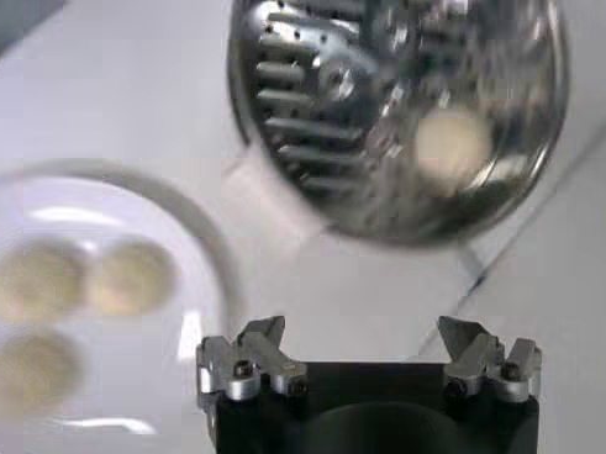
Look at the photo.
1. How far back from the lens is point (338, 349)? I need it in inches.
20.6 inches.
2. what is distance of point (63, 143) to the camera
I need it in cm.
45.4 centimeters.
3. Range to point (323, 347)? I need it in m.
0.520 meters.
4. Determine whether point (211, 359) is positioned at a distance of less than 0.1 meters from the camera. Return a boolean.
False
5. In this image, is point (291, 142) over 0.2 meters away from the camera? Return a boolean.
True
